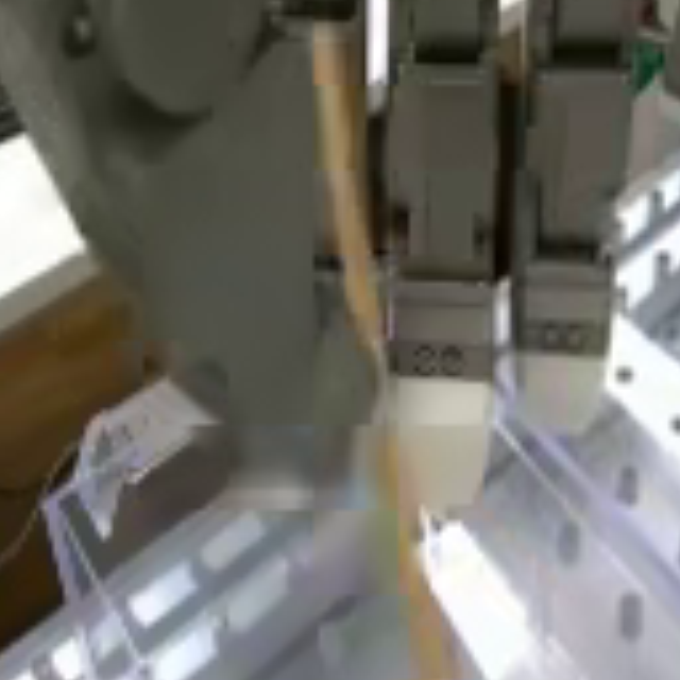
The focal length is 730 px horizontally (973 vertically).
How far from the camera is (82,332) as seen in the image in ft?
5.69

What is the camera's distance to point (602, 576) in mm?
182

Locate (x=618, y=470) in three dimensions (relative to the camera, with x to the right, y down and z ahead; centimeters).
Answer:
(9.2, 3.2, 23.6)

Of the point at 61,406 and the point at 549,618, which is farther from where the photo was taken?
the point at 61,406

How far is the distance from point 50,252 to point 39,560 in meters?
0.98

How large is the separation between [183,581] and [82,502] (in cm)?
4.1

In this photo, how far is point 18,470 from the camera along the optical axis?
4.953 ft

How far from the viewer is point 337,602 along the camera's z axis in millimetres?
229

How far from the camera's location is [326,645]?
8.76 inches

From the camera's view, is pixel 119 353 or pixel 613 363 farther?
pixel 119 353

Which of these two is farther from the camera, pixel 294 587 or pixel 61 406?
pixel 61 406

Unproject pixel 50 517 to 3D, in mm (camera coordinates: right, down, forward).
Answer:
(-69, 32, 184)

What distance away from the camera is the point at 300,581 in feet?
0.77

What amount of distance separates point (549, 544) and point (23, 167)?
52.3 cm

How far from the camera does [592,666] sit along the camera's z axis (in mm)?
194

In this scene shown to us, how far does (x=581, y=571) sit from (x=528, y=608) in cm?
2.8

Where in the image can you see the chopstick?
[347, 204]

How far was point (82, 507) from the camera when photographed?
0.627 feet

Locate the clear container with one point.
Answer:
(108, 661)
